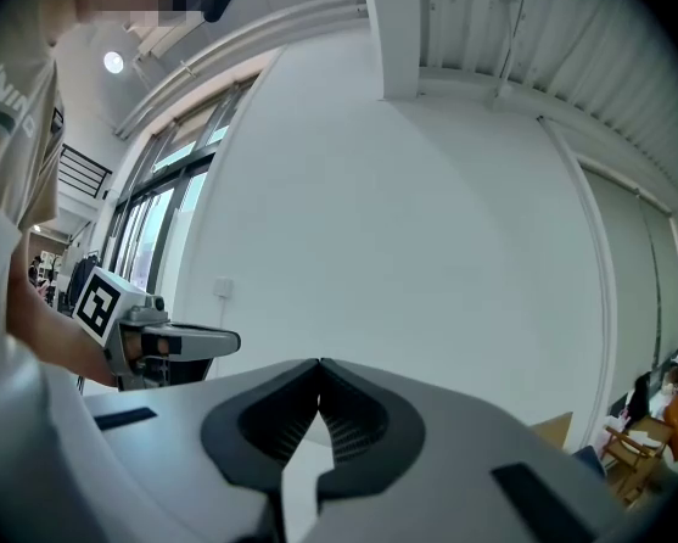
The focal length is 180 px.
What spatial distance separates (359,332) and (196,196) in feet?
6.507

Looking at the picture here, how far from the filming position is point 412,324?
599 mm

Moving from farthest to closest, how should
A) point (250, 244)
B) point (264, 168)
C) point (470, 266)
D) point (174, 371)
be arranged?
1. point (264, 168)
2. point (250, 244)
3. point (470, 266)
4. point (174, 371)

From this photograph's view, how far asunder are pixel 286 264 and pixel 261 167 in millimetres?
613

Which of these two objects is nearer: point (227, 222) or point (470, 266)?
point (470, 266)

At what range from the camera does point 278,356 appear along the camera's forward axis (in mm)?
656

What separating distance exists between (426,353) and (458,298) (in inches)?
8.59

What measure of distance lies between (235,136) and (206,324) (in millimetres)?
1265

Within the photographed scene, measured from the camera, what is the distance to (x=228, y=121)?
5.632 ft

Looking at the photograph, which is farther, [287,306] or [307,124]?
[307,124]

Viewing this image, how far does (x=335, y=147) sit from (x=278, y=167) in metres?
0.313

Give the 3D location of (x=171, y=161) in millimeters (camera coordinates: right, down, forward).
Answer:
(-2242, -1510, 1690)

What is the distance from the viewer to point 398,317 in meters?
0.613

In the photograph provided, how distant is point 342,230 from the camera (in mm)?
716

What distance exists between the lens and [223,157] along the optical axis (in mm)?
991

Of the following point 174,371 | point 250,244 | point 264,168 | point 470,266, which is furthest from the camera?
point 264,168

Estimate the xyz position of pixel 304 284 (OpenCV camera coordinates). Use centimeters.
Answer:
(-13.1, 5.0, 69.9)

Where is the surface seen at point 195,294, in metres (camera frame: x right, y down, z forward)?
(-0.746, 0.119, 0.797)

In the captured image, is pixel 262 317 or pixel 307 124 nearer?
pixel 262 317

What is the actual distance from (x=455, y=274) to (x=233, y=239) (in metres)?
0.977

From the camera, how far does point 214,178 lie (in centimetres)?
95.0

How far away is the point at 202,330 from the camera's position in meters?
0.169

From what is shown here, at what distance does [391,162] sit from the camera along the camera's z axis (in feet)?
2.449
